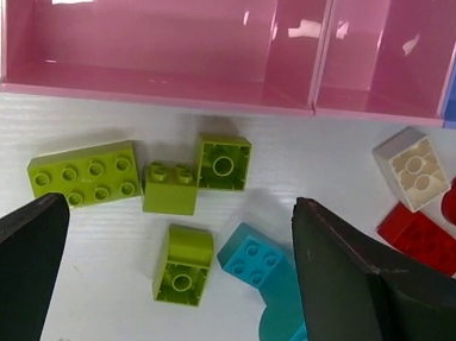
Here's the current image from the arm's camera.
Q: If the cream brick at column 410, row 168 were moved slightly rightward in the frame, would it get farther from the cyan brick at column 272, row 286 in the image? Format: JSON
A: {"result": "yes"}
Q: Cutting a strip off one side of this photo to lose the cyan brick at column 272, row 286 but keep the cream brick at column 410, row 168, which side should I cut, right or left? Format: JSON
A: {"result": "left"}
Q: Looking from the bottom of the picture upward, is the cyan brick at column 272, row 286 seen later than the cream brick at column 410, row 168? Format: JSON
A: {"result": "no"}
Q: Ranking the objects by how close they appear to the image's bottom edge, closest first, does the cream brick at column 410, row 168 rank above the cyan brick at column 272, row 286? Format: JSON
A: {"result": "no"}
